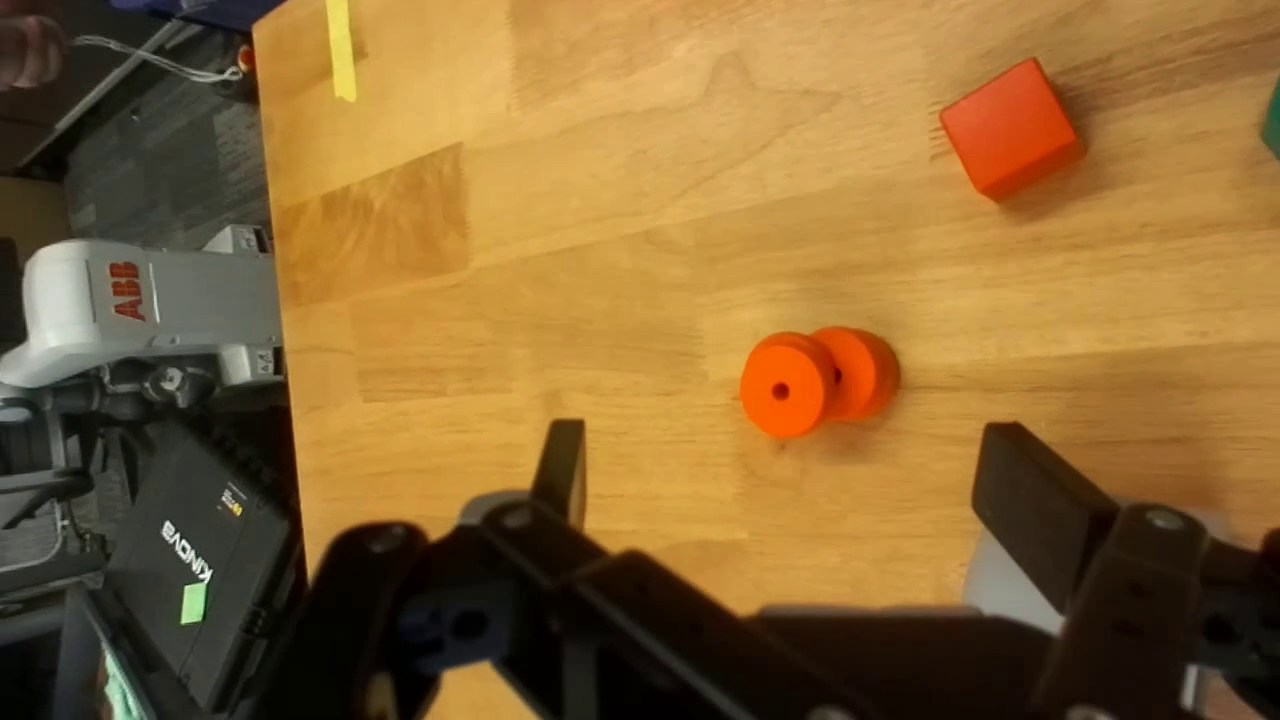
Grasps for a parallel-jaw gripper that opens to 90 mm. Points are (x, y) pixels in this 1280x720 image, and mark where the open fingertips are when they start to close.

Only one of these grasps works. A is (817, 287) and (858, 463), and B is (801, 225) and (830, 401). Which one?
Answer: A

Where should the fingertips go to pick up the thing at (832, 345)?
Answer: [[819, 303], [840, 450]]

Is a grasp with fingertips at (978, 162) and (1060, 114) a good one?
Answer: No

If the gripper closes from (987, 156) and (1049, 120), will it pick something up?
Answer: No

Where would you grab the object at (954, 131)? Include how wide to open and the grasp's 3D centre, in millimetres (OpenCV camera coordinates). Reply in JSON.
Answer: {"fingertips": [[943, 182], [1102, 90]], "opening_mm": 55, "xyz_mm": [132, -79, 258]}

